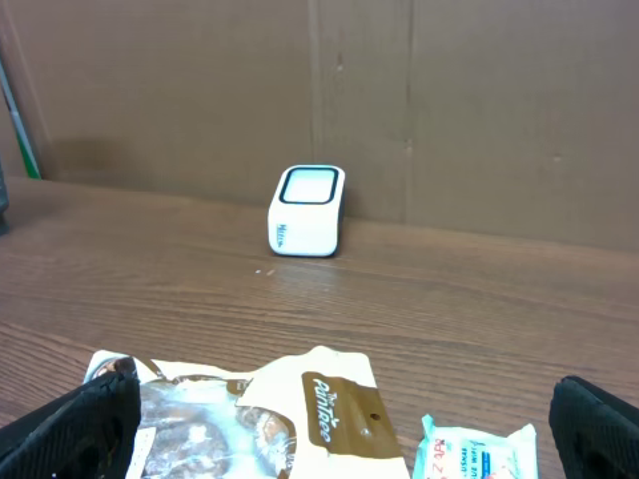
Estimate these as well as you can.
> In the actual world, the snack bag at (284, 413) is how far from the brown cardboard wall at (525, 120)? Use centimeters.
44.3
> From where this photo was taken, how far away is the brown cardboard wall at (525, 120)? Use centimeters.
51.6
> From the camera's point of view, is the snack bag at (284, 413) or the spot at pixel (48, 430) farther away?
snack bag at (284, 413)
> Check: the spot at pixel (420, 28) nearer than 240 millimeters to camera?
no
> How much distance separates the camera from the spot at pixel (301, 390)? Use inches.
12.1
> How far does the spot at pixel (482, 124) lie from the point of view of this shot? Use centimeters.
54.0
